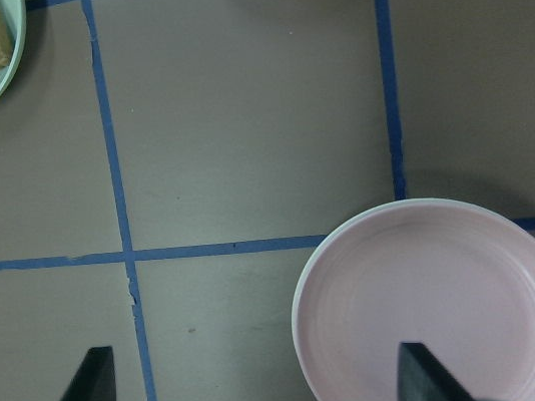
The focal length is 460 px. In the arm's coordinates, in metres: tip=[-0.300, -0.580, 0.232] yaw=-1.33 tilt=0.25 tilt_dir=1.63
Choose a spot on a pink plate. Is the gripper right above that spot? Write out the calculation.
Pink plate: pixel (433, 272)
Going straight down, the gripper lands at: (302, 236)
Gap right in the image: about 0.101 m
Gap up in the image: about -0.025 m
Image right, in the arm's axes = (cos(yaw), sin(yaw)) = (cos(-1.33), sin(-1.33)) = (0.238, -0.971)
Image up, in the arm's axes = (-sin(yaw), cos(yaw)) = (0.971, 0.238)
Move = gap right * image right + gap up * image up = 0.101 * (0.238, -0.971) + (-0.025) * (0.971, 0.238) = (0.000, -0.104) m
Goal = tip + move = (-0.300, -0.580) + (0.000, -0.104) = (-0.300, -0.684) m
Length of the move = sqrt(0.000^2 + (-0.104)^2) = 0.104 m
Lined up (within 0.02 m)? 0.104 >= 0.02, so no
